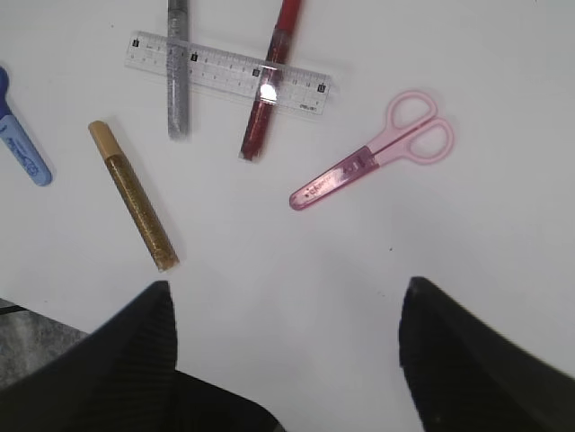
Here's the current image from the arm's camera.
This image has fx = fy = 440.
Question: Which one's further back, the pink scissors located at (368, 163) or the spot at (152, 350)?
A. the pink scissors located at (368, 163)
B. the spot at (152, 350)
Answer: A

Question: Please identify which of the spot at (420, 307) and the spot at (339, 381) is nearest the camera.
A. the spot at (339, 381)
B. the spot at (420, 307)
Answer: B

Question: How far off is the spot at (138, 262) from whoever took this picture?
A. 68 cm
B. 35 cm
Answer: B

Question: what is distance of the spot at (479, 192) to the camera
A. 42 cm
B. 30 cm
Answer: B

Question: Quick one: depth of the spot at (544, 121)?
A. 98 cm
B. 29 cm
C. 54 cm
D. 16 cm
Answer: B

